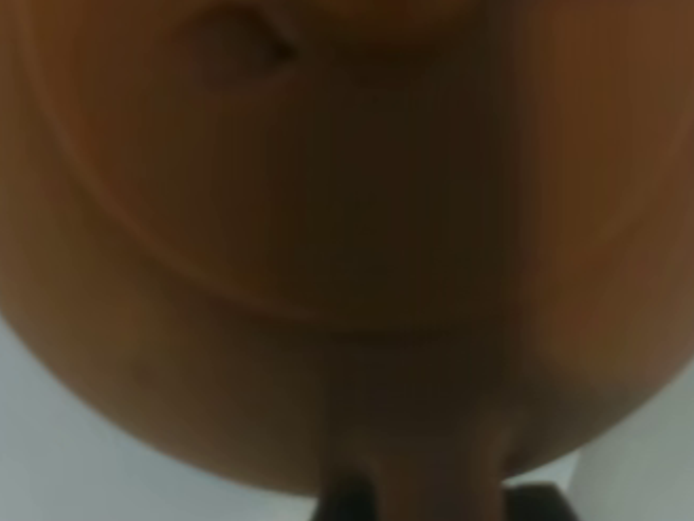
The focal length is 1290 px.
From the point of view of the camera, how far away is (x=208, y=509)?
0.269 metres

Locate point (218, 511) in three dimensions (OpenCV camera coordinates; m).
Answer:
(-0.026, 0.052, 0.271)

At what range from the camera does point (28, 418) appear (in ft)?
0.768

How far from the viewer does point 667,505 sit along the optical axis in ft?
1.204

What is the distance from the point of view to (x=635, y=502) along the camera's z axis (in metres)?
0.362

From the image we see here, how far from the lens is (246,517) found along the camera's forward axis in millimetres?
276

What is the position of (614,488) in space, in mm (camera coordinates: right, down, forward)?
(73, 62, 354)

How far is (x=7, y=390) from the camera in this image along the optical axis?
9.02 inches

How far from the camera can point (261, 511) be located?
0.278m

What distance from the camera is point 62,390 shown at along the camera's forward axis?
0.236 m

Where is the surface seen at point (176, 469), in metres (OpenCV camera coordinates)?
(-0.034, 0.041, 0.258)

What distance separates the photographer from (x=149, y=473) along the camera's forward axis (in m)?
0.255
